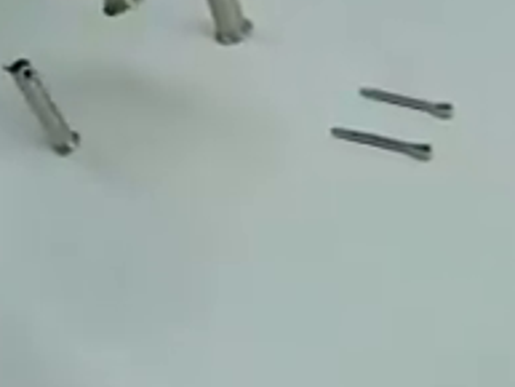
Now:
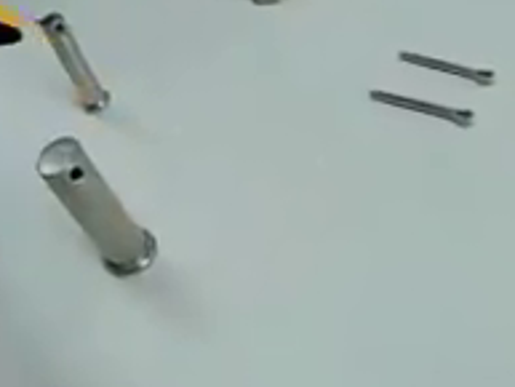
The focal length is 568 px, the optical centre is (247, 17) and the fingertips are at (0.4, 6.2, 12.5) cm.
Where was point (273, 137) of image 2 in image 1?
[238, 175]
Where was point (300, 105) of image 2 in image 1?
[263, 143]
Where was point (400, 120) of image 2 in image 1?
[361, 156]
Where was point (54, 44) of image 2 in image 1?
[23, 89]
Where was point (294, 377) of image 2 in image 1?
out of view
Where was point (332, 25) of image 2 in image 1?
[295, 62]
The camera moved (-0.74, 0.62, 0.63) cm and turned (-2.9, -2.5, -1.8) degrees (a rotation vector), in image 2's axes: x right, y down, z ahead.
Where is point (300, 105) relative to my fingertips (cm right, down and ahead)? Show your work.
In image 1: (263, 143)
Lens distortion: small
Without the rotation = (263, 143) rotated by (2.9, 2.5, 1.8) degrees = (284, 114)
Parallax in x = 284 − 300 = -16 px
Pixels from centre = 284 − 247 = 37 px
Depth = (focal length × move right − pixels from centre × move ahead) ÷ parallax = (568 × (-0.74) − 37 × 0.63) ÷ (-16) = (-420.32 − 23.31) ÷ (-16) = -443.63 ÷ (-16) = 27.7 cm
Right of the camera = (x − centre x) × depth ÷ focal length = (300 − 247) × 27.7 ÷ 568 = 2.6 cm
Down from the camera = (y − centre y) × depth ÷ focal length = (105 − 17) × 27.7 ÷ 568 = 4.3 cm
From the fingertips = (right, down, depth) − fingertips = (2.6, 4.3, 27.7) − (0.4, 6.2, 12.5) = (2.2, -1.9, 15.2) cm
Is that point where the fingertips would close? no
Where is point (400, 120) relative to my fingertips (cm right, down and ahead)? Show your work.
In image 1: (361, 156)
Lens distortion: too large to triangulate
Depth by eye ≈ 24.9 cm
Right of the camera ≈ 6.9 cm
Down from the camera ≈ 4.7 cm
From the fingertips = (right, down, depth) − fingertips = (6.9, 4.7, 24.9) − (0.4, 6.2, 12.5) = (6.5, -1.5, 12.4) cm
Is that point where the fingertips would close? no
